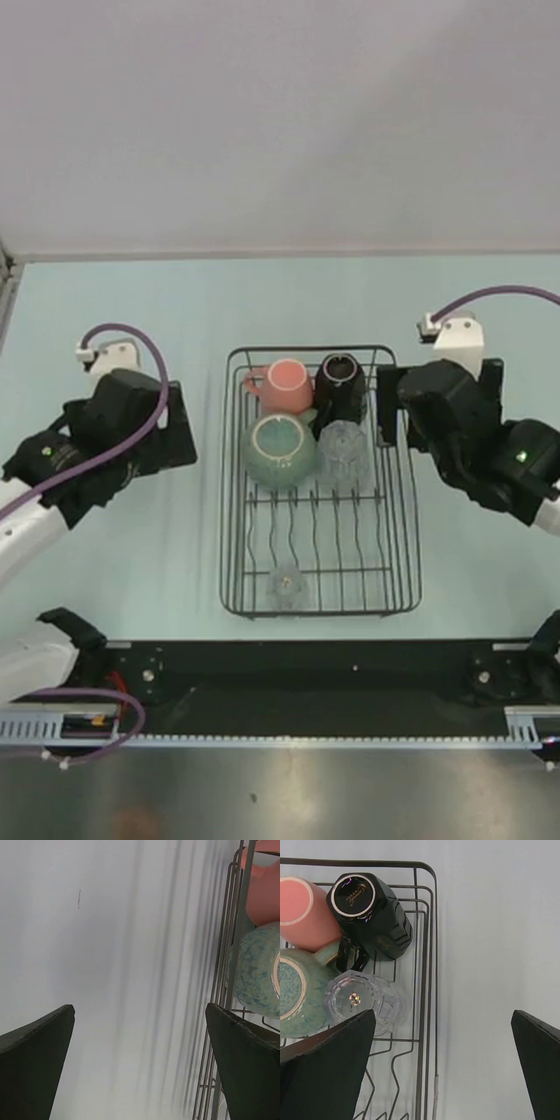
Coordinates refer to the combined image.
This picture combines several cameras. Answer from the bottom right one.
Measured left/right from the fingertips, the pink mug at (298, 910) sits 15.3 cm to the left.
